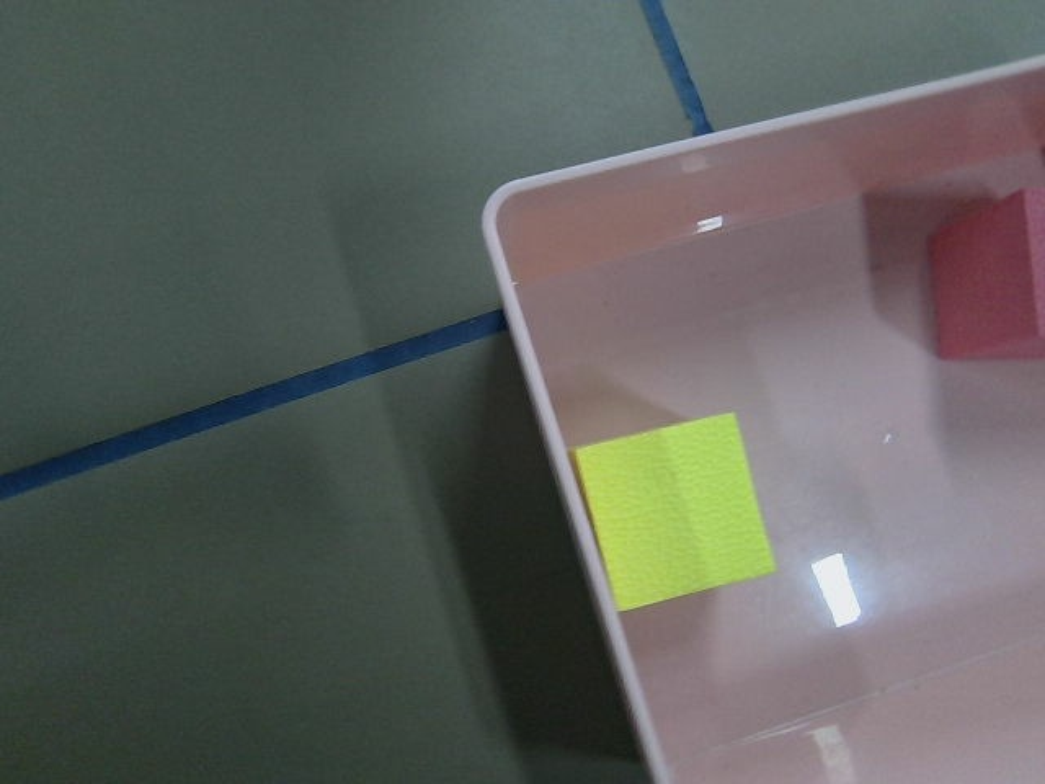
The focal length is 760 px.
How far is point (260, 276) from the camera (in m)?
0.335
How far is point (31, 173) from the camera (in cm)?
33.2
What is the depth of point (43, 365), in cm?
32.5
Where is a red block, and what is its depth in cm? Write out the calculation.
Pixel: (988, 253)
Endpoints: (987, 208), (987, 356)
Size in the image = 356 − 208 = 148 px
Physical size ≈ 6.3 cm
Depth = focal length × physical size / size in the image = 760 × 6.3 / 148 = 32.4 cm
